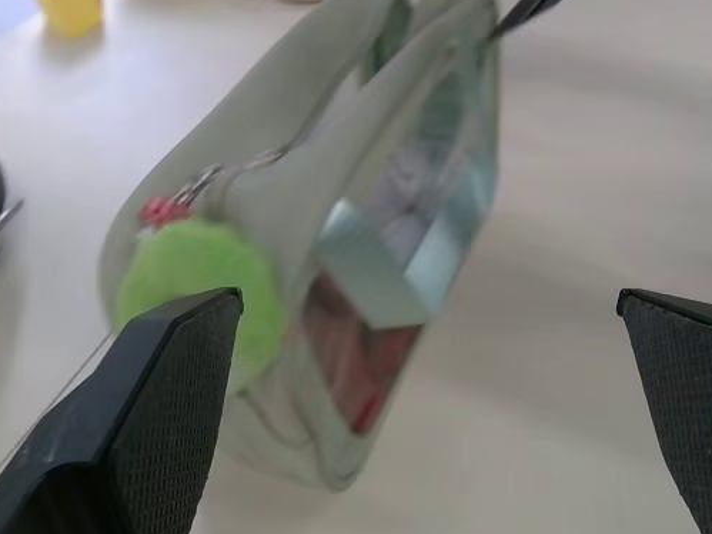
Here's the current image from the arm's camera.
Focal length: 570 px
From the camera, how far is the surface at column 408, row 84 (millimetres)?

218 millimetres

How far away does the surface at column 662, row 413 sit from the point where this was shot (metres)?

0.086 metres

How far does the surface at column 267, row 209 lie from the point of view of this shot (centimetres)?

17.9 centimetres

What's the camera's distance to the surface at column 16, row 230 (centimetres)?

42.1 centimetres

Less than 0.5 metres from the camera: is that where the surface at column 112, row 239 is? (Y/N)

Y

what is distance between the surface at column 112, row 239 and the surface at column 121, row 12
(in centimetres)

54.6 centimetres

